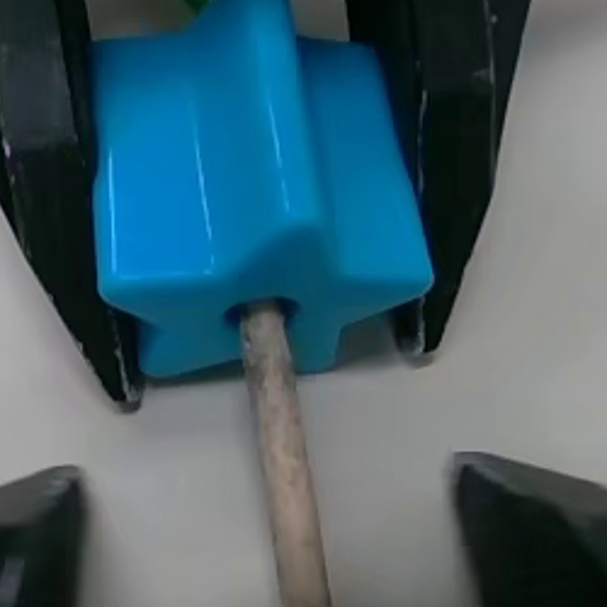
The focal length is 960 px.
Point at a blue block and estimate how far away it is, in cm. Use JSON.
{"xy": [253, 180], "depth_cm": 8.6}
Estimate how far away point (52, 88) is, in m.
0.088
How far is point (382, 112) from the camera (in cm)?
9.7
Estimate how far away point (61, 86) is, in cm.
8.8
